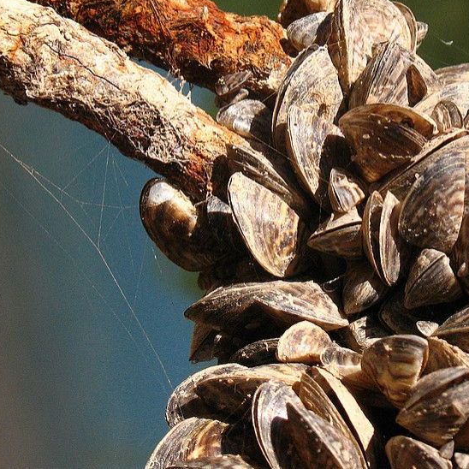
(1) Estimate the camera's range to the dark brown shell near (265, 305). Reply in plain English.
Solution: The camera sees the dark brown shell near (265, 305) at a depth of 17.7 cm.
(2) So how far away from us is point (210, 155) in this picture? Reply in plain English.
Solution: The distance between the lens and point (210, 155) is 18.9 cm.
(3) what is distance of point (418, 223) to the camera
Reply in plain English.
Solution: The depth of point (418, 223) is 17.8 cm.
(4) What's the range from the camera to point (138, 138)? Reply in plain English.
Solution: The camera is separated from point (138, 138) by 18.4 cm.
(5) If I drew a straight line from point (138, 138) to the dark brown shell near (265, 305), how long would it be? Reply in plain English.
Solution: Going straight from point (138, 138) to the dark brown shell near (265, 305) covers 3.7 cm.
